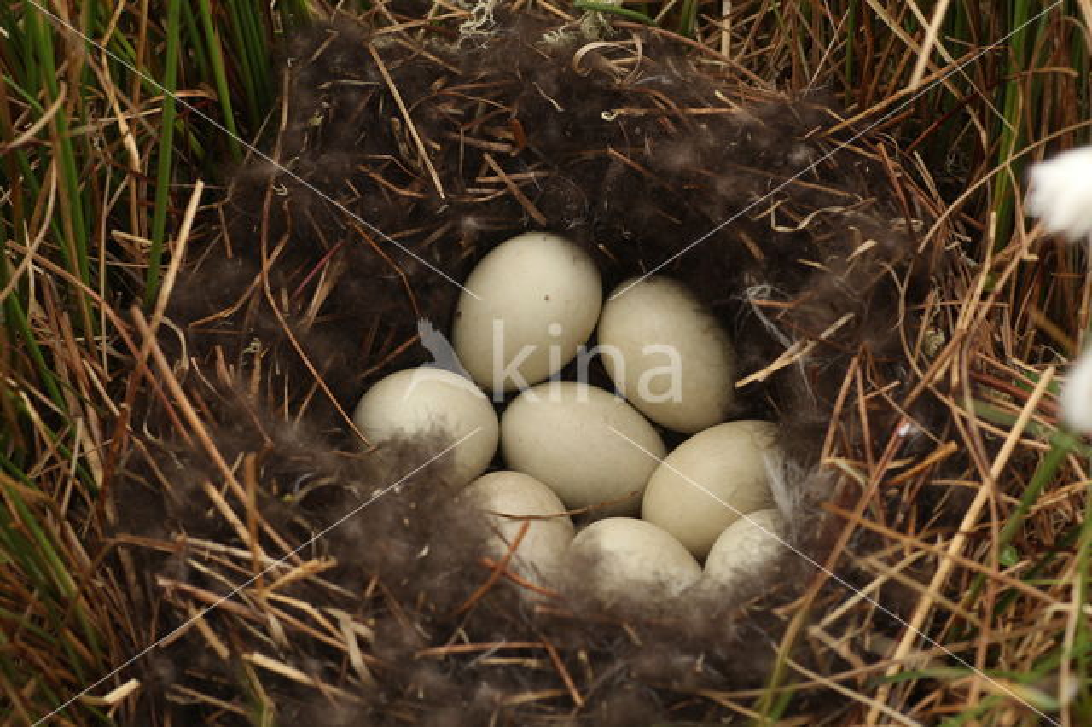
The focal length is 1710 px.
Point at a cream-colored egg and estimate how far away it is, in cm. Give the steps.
Pixel: (580, 444)
Edge pixels: (505, 410), (649, 475)
Size in pixels = sqrt((649 - 505)^2 + (475 - 410)^2) = 158 px
True size ≈ 5.5 cm
Distance = focal length * true size / size in pixels = 1710 * 5.5 / 158 = 59.5 cm
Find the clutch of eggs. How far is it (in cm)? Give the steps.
Pixel: (592, 427)
Edge pixels: (453, 321), (773, 560)
Size in pixels = sqrt((773 - 453)^2 + (560 - 321)^2) = 399 px
True size ≈ 13.9 cm
Distance = focal length * true size / size in pixels = 1710 * 13.9 / 399 = 59.6 cm
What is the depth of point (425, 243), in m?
0.611
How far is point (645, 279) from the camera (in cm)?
61.1
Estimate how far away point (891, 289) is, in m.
0.556
